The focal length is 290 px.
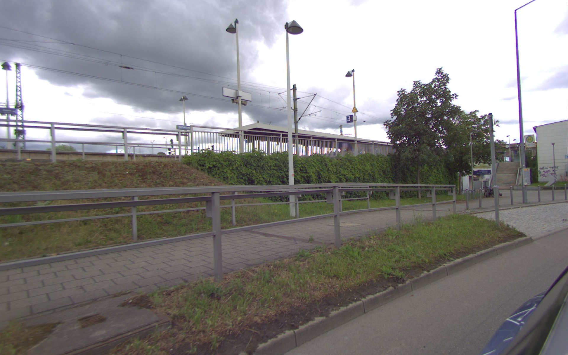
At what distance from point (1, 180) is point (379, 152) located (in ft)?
65.2

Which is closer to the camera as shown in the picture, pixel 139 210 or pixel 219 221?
pixel 139 210

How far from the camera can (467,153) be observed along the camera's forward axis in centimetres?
3010

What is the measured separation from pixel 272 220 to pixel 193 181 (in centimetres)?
268

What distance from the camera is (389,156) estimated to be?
21027mm

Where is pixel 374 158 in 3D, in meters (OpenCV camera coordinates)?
(6.29, -0.98, 19.47)

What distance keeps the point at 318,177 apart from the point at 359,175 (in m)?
3.77

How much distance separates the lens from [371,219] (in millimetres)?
8804

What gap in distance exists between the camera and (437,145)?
2156cm

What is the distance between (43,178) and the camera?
674cm

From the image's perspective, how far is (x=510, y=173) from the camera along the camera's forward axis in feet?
163

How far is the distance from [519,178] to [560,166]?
205 inches

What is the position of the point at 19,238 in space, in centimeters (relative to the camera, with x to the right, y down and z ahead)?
(-455, 108, 512)

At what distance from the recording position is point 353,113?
20289 millimetres

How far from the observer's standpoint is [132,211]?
20.9 feet

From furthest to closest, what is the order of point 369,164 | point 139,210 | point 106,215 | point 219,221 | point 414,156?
point 414,156 > point 369,164 > point 219,221 > point 139,210 > point 106,215

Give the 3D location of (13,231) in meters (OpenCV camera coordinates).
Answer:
(-4.72, 0.98, 5.20)

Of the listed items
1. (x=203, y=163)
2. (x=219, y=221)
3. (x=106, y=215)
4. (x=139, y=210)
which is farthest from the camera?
(x=203, y=163)

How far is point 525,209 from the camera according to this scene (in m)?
12.2

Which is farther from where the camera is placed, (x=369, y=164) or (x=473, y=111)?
(x=473, y=111)

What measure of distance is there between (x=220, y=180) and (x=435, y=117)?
17.1m

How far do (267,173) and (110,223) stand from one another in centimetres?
694

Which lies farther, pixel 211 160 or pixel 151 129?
pixel 211 160
